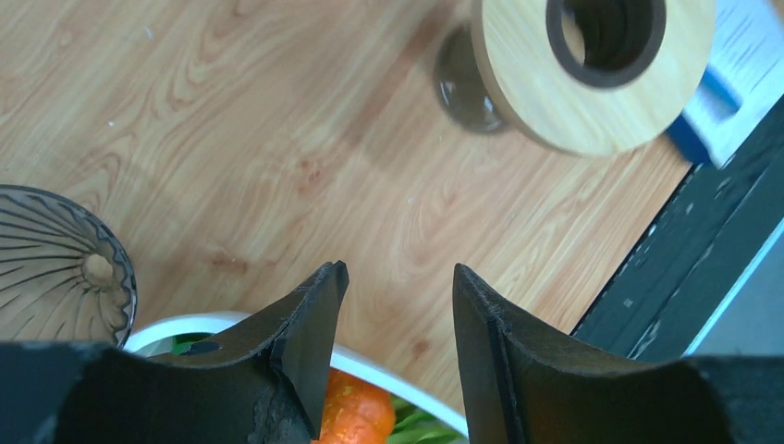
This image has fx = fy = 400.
left or right to line up w/ the small orange pumpkin located at (358, 421)?
=> Left for the small orange pumpkin located at (358, 421).
Distance of the small orange pumpkin located at (358, 421) from the lens?
=> Maybe 9.9 inches.
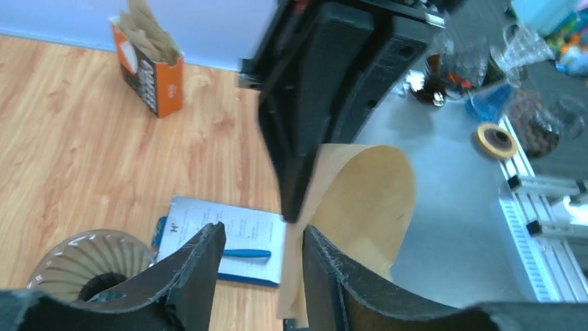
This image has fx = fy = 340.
left or right to line up w/ the paper located at (252, 226)?
=> Left for the paper located at (252, 226).
Distance of the paper located at (252, 226) from the lens?
=> Maybe 21.1 inches.
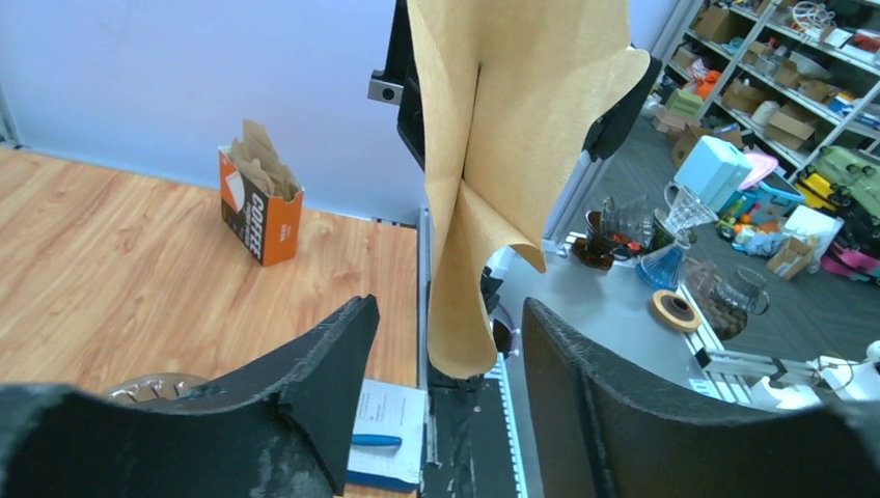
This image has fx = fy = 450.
left or right to line up w/ the paper located at (389, 415)?
=> Left for the paper located at (389, 415).
Distance of the paper located at (389, 415) from the lens?
=> Maybe 20.4 inches.
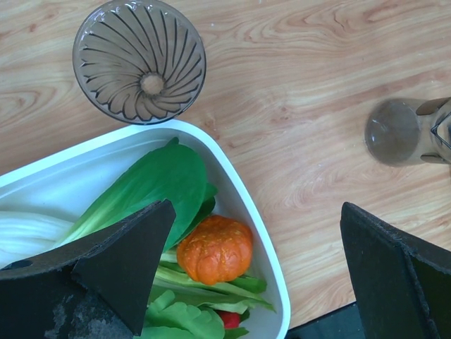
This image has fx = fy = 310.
left or right to line up w/ the white tray located at (53, 187)?
=> Left for the white tray located at (53, 187).
Distance of the white tray located at (53, 187) from the lens?
=> Maybe 12.7 inches.
